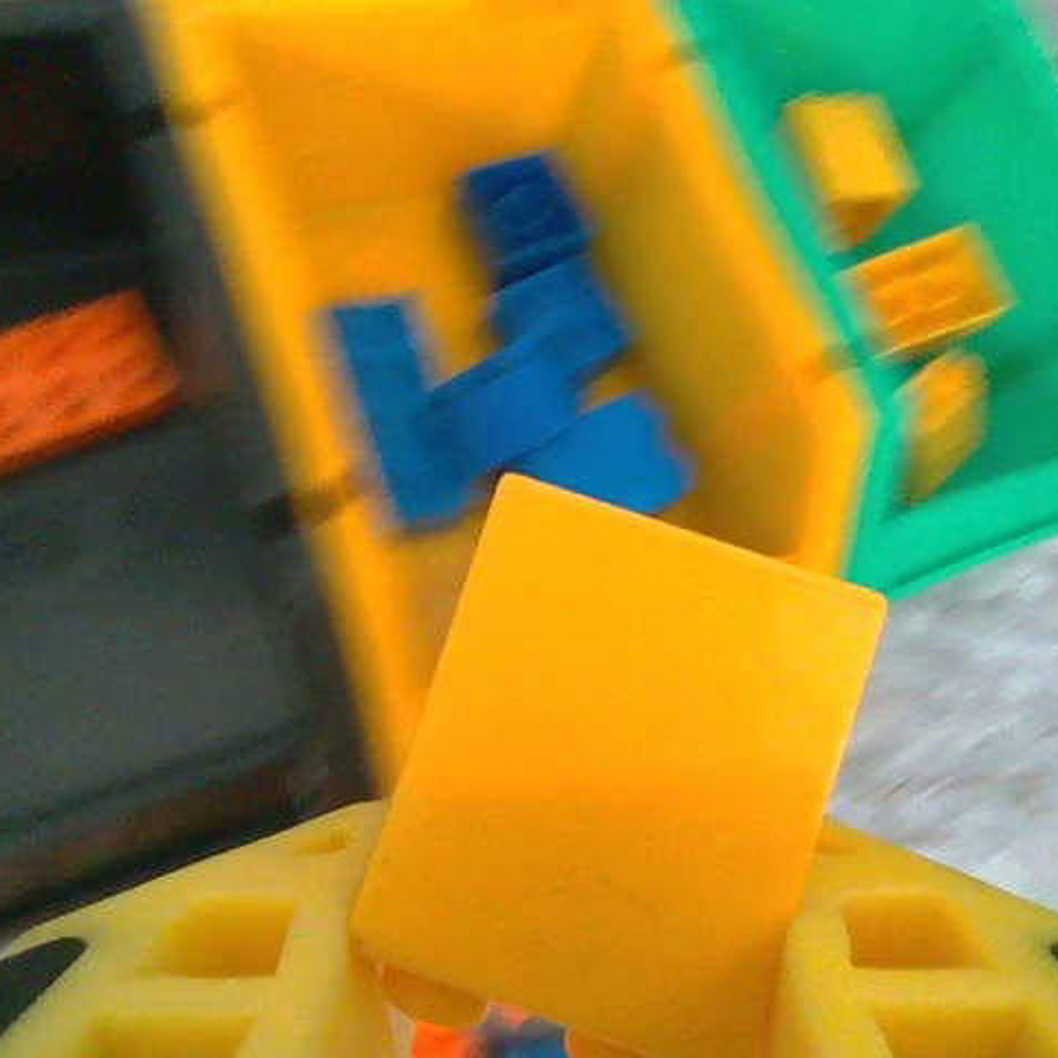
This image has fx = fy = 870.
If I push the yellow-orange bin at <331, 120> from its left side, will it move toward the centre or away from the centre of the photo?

toward the centre

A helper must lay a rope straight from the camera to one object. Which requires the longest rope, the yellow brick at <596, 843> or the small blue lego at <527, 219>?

the small blue lego

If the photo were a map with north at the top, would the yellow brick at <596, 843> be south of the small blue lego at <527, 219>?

yes

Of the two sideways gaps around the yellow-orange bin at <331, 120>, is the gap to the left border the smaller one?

yes

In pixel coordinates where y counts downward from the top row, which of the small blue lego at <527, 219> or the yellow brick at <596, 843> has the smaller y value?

the small blue lego

